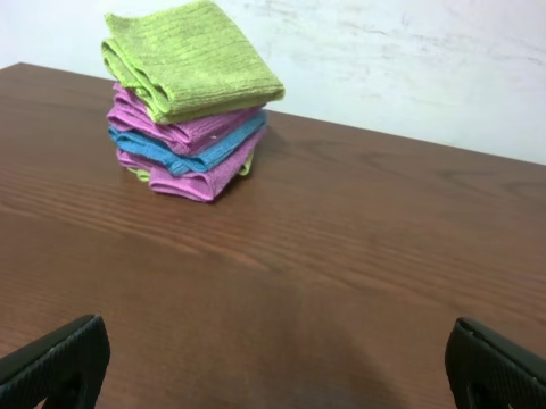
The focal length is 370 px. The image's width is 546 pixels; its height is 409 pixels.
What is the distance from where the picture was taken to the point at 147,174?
40.9 centimetres

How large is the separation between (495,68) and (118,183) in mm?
553

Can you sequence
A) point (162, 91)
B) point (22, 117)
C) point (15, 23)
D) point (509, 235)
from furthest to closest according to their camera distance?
point (15, 23)
point (22, 117)
point (509, 235)
point (162, 91)

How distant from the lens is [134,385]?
0.24 metres

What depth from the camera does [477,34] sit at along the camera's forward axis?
1.738ft

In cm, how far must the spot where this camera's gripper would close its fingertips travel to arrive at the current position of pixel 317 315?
21.4

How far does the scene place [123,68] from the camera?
333mm

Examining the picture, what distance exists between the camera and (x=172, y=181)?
0.38 metres

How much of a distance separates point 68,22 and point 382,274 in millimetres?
663

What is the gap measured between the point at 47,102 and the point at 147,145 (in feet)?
0.94

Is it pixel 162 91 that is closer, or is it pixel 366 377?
pixel 366 377

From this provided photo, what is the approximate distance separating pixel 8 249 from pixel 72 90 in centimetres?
36.5

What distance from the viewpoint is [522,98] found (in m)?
0.56

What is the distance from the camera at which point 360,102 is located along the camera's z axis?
24.04 inches

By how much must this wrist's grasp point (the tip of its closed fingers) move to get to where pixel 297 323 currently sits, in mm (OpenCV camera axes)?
(20, 59, 194)

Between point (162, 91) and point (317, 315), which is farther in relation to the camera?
point (162, 91)

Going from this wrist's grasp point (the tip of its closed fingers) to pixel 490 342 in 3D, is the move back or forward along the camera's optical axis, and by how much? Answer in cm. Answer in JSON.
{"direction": "back", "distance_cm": 1.7}

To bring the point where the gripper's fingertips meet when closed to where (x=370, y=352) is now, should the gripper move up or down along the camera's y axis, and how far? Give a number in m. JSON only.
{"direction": "down", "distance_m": 0.078}

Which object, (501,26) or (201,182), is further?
(501,26)

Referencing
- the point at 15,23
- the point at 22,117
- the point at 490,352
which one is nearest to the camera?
the point at 490,352

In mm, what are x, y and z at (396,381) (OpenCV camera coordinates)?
(88, 126, 260)

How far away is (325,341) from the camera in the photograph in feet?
0.92

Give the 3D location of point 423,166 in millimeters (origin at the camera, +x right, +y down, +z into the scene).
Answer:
(215, -54, 526)

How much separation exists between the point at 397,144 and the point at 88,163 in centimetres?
43.7

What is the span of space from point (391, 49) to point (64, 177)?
48.6 cm

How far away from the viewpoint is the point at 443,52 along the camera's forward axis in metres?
0.55

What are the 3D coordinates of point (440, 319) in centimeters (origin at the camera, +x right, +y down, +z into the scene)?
(14.1, 9.7, 30.9)
